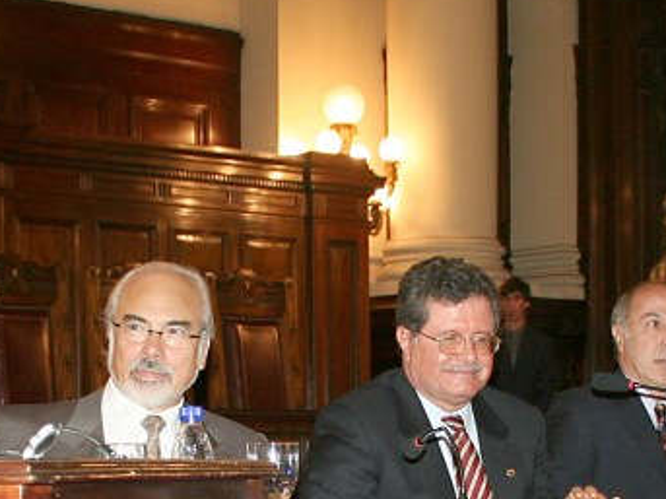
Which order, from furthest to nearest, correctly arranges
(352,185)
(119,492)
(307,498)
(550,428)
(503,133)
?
(503,133)
(352,185)
(550,428)
(307,498)
(119,492)

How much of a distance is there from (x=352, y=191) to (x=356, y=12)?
1896mm

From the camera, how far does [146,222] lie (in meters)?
9.40

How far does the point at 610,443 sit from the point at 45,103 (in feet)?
22.7

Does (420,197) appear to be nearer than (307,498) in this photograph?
No

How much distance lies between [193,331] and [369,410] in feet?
1.67

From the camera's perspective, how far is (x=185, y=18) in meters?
11.4

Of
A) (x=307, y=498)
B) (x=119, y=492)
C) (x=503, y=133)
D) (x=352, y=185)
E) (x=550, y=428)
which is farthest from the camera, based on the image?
(x=503, y=133)

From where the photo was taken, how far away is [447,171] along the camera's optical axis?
10.8 meters

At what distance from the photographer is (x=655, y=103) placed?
1136 cm

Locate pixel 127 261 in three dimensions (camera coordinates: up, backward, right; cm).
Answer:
(-6, -931, -100)

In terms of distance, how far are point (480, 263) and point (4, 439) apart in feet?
23.0

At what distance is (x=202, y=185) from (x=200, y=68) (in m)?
1.93

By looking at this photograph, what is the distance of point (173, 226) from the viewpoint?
9.47m

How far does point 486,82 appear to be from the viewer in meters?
10.9

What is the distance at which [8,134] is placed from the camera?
8954mm

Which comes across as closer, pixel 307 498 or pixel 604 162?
pixel 307 498

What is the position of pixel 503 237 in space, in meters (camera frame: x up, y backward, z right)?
(0.07, -11.83, 1.07)

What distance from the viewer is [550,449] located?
4.42 m

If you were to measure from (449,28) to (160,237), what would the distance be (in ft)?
8.01

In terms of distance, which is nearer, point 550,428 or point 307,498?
point 307,498

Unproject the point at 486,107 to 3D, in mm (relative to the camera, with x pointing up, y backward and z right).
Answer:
(818, -10912, 886)

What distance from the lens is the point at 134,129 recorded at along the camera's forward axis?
36.5 feet
